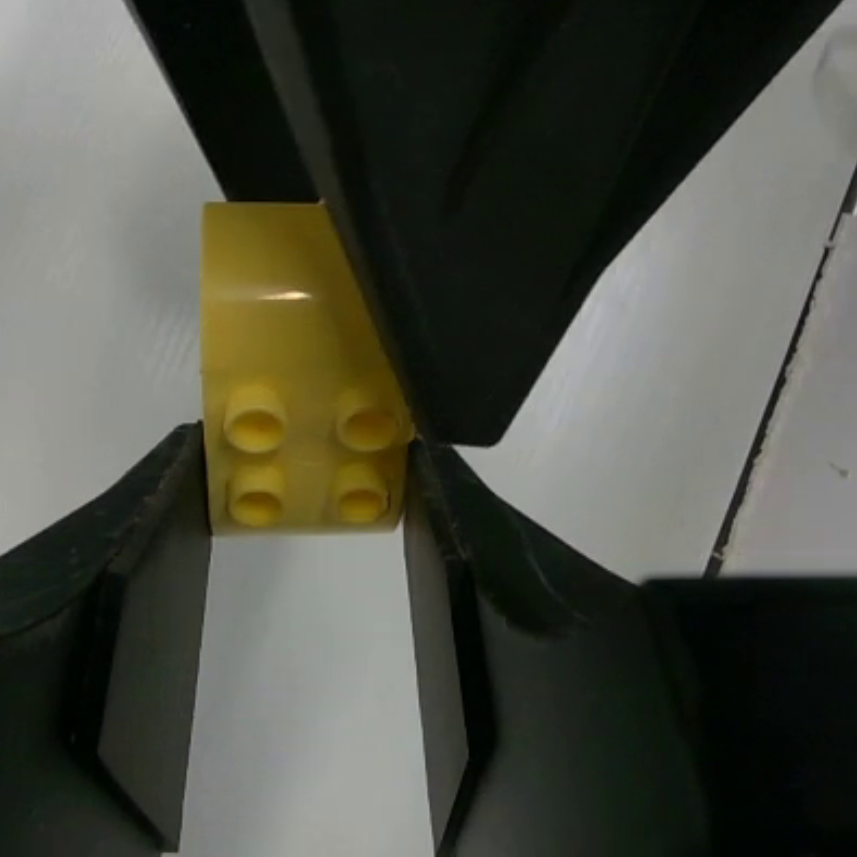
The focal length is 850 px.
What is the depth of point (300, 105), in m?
0.083
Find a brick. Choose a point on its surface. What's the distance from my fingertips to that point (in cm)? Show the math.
Where the fingertips would meet: pixel (308, 443), depth ~ 14.9 cm
Brick: pixel (298, 369), depth ~ 11.8 cm
Ahead = object depth - fingertip depth = 11.8 - 14.9 = -3.1 cm
Right of the fingertips ~ 0.0 cm
Down from the fingertips ~ -1.4 cm
Total distance = sqrt(ahead**2 + right**2 + down**2) = sqrt((-3.1)**2 + 0.0**2 + (-1.4)**2) = 3.4 cm
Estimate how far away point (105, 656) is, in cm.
7.8
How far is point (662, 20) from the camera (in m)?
0.086
